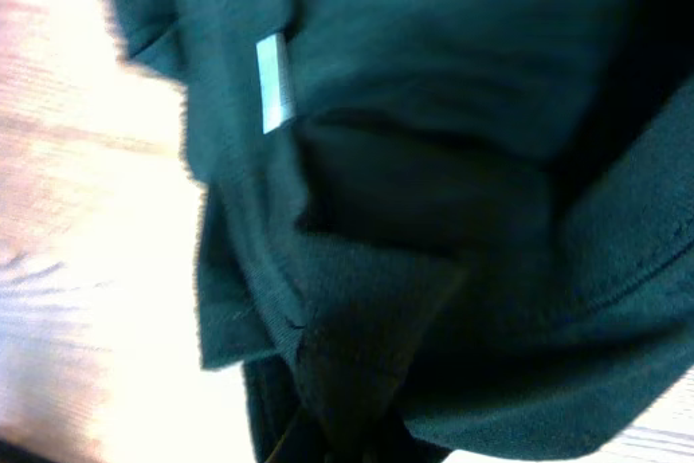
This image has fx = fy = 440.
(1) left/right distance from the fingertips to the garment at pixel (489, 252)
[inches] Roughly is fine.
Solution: Approximately 2 in right.
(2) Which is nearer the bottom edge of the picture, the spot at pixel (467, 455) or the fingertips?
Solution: The spot at pixel (467, 455) is nearer the bottom of the picture than the fingertips.
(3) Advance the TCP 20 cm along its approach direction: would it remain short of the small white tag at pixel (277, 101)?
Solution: No
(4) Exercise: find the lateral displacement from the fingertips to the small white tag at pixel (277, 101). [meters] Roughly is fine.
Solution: For the small white tag at pixel (277, 101): 0.03 m left.
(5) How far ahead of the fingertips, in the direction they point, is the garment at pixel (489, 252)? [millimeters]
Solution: That'd be 74 mm.
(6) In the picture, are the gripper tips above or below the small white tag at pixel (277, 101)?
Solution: The gripper tips appear below the small white tag at pixel (277, 101) in the picture.
